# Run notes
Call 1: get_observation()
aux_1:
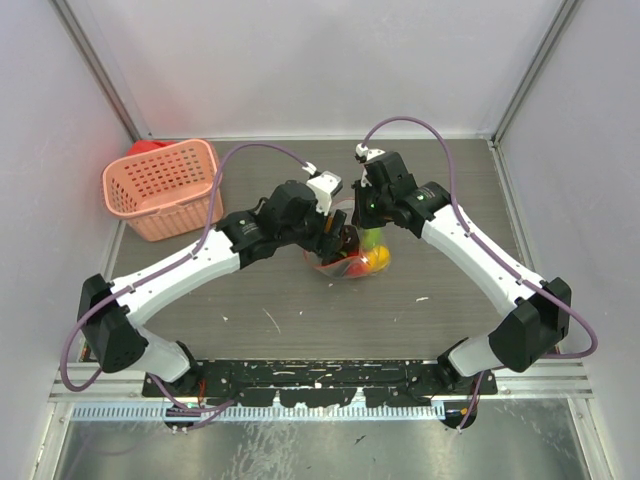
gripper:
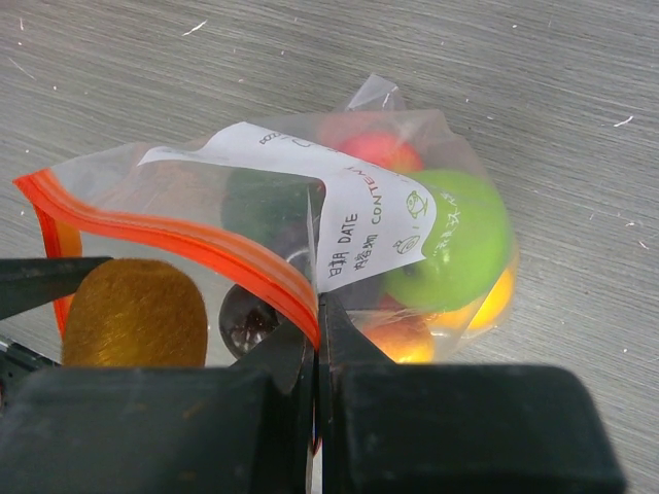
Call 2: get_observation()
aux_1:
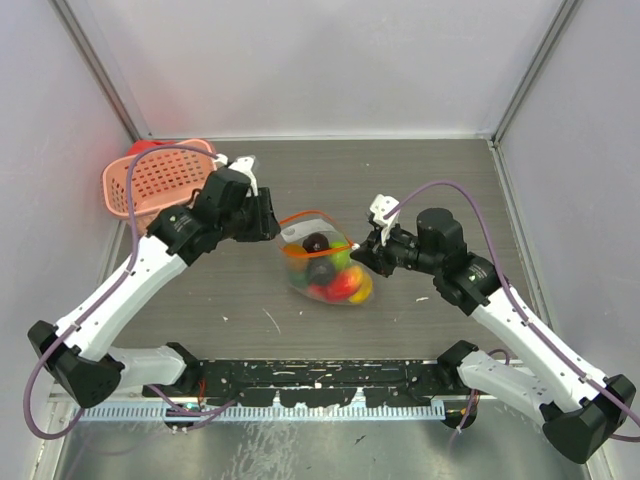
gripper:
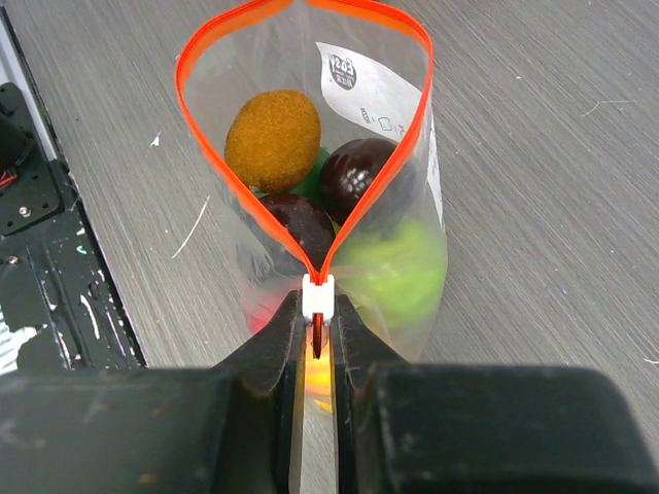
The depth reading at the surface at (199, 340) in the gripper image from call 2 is 37.9 centimetres.
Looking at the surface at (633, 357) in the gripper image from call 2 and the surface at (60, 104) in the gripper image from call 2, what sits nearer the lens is the surface at (633, 357) in the gripper image from call 2.
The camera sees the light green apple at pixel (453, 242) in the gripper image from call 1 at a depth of 19.2 centimetres.
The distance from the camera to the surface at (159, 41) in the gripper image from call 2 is 50.1 centimetres.
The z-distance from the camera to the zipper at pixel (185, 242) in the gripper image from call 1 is 10.9 centimetres.
